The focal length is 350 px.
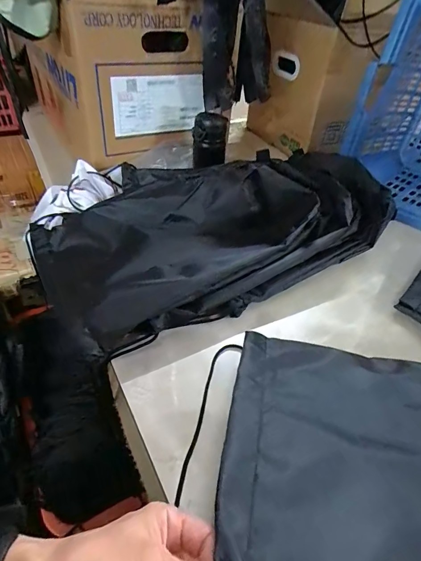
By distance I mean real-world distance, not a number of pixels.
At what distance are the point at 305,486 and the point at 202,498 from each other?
0.112 meters

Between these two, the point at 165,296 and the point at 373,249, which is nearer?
the point at 165,296

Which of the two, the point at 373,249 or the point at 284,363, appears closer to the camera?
the point at 284,363

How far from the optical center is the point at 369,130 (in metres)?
0.757

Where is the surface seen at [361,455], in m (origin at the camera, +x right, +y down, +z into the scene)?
(0.119, 0.138, 0.277)

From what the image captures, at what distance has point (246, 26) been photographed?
2.082ft

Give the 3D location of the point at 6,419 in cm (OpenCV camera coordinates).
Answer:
(-40.6, 27.7, 69.9)

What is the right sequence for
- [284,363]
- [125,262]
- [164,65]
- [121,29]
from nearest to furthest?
[284,363] < [125,262] < [121,29] < [164,65]

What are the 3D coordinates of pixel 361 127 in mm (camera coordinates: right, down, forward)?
(310, -315, 722)

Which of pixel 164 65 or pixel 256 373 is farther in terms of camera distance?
pixel 164 65

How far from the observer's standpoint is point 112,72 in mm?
594

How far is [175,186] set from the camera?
61.5 centimetres

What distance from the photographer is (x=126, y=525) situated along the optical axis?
22.9 centimetres

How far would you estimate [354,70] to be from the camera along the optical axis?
74.9cm

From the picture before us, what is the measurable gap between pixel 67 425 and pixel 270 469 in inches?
23.38

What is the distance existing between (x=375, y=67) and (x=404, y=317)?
1.543ft

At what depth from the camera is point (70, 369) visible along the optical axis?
32.52 inches

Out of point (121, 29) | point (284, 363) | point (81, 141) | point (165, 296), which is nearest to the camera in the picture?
point (284, 363)

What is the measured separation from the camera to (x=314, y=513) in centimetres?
24.3

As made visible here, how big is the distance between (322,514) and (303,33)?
0.890 m

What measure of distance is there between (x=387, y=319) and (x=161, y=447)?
0.357 metres

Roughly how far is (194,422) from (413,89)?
0.850m

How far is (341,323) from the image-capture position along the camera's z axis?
0.481 metres
